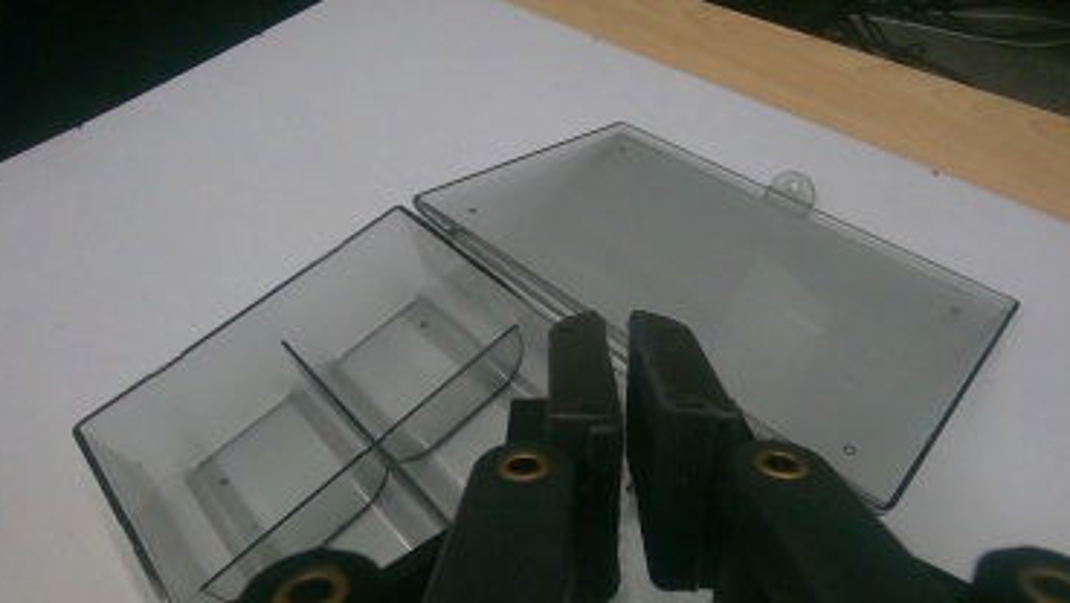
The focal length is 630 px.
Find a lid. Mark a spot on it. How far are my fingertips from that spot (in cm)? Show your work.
Where the fingertips would meet: at (597, 361), depth ≈ 11.2 cm
Lid: at (845, 331), depth ≈ 22.4 cm
Ahead = object depth − fingertip depth = 22.4 − 11.2 = 11.2 cm
Right of the fingertips ≈ 9.7 cm
Down from the fingertips ≈ -0.4 cm
Distance = √(ahead² + right² + down²) = √(11.2² + 9.7² + (-0.4)²) = 14.8 cm
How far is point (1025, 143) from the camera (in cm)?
29.7
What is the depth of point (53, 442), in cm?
24.0
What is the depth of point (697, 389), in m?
0.078
